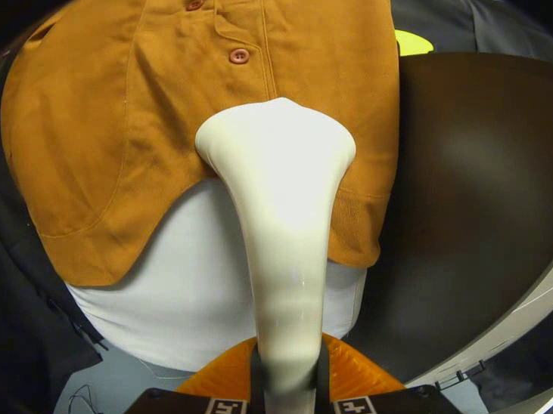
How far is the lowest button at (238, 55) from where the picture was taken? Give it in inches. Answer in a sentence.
The lowest button at (238, 55) appears at a camera distance of 5.6 inches.
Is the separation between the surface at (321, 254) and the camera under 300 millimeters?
yes
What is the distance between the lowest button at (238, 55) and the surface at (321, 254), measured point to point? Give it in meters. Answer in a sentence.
The real-world distance between the lowest button at (238, 55) and the surface at (321, 254) is approximately 0.161 meters.
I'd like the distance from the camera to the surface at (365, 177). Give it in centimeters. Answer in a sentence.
From the viewpoint of this photo, the surface at (365, 177) is 17.7 centimeters away.
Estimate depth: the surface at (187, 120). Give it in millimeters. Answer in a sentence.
The camera is separated from the surface at (187, 120) by 157 millimeters.
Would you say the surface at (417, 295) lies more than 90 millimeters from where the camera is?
yes
